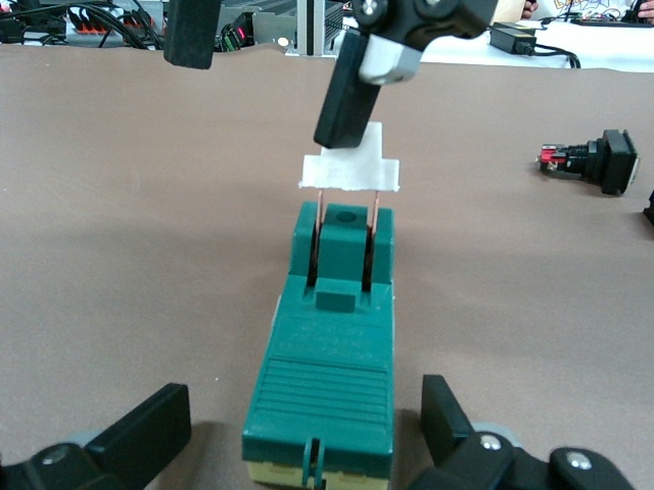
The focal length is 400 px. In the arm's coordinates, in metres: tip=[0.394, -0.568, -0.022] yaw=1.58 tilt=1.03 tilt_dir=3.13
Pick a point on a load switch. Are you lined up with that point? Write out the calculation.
Load switch: pixel (327, 348)
Going straight down, the gripper lands at: (305, 398)
Offset right in the picture ≈ 0.009 m
Offset up in the picture ≈ -0.007 m (measured in the arm's xy plane; from this camera angle, the point appears above the landing spot)
Picture right, in the arm's axes = (cos(yaw), sin(yaw)) = (cos(1.58), sin(1.58)) = (-0.009, 1.000)
Picture up, in the arm's axes = (-sin(yaw), cos(yaw)) = (-1.000, -0.009)
Move = offset right · picture right + offset up · picture up = 0.009 · (-0.009, 1.000) + (-0.007) · (-1.000, -0.009) = (0.007, 0.009) m
New position = tip + move = (0.394, -0.568) + (0.007, 0.009) = (0.401, -0.559) m
Distance to move = √(0.007² + 0.009²) = 0.011 m
Lined up (within 0.02 m)? 0.011 < 0.02, so yes
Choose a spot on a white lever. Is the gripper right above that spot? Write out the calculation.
White lever: pixel (351, 168)
Going straight down, the gripper lands at: (305, 398)
Offset right in the picture ≈ 0.018 m
Offset up in the picture ≈ 0.056 m
Picture right, in the arm's axes = (cos(yaw), sin(yaw)) = (cos(1.58), sin(1.58)) = (-0.009, 1.000)
Picture up, in the arm's axes = (-sin(yaw), cos(yaw)) = (-1.000, -0.009)
Move = offset right · picture right + offset up · picture up = 0.018 · (-0.009, 1.000) + 0.056 · (-1.000, -0.009) = (-0.056, 0.017) m
New position = tip + move = (0.394, -0.568) + (-0.056, 0.017) = (0.338, -0.551) m
Distance to move = √((-0.056)² + 0.017²) = 0.059 m
Lined up (within 0.02 m)? 0.059 ≥ 0.02, so no
